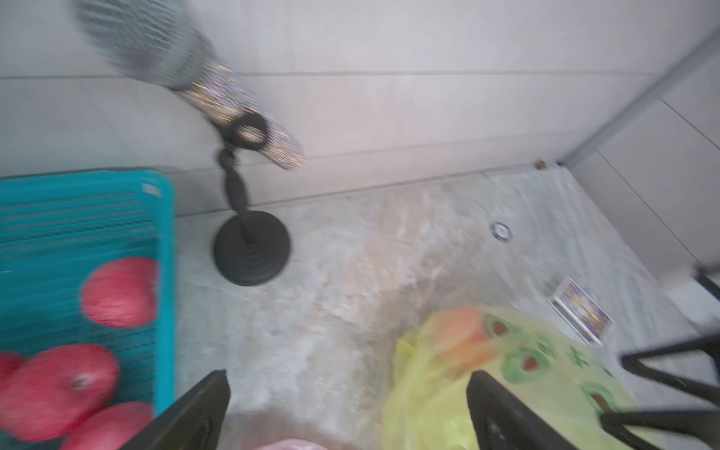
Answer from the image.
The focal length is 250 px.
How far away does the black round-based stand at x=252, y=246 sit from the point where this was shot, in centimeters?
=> Depth: 35.8 centimeters.
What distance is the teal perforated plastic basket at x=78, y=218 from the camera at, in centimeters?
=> The teal perforated plastic basket at x=78, y=218 sits about 29.1 centimeters away.
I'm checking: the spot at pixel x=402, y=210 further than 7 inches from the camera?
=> yes
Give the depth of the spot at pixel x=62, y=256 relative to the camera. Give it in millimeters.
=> That's 317 millimeters.
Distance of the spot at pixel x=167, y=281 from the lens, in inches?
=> 9.4 inches, roughly.
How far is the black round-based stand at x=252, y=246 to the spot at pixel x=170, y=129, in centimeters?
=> Just about 16.2 centimeters.
